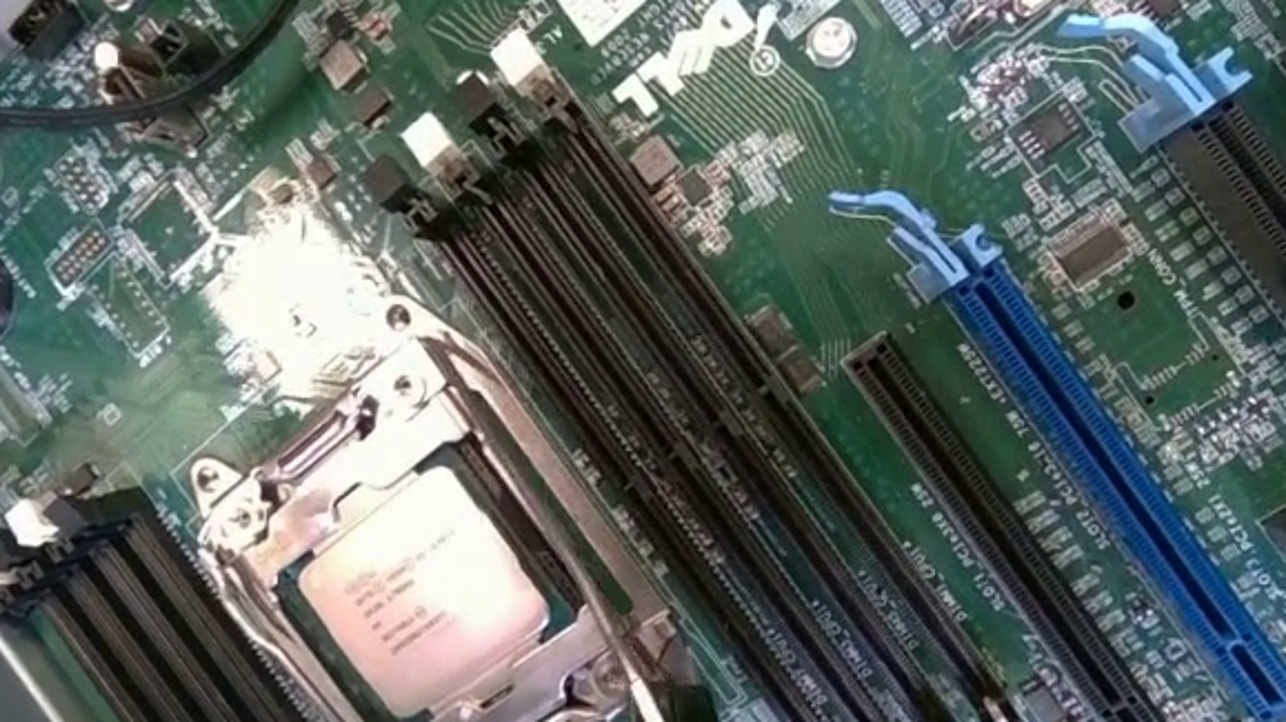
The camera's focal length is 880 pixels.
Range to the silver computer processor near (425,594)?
17.3 cm

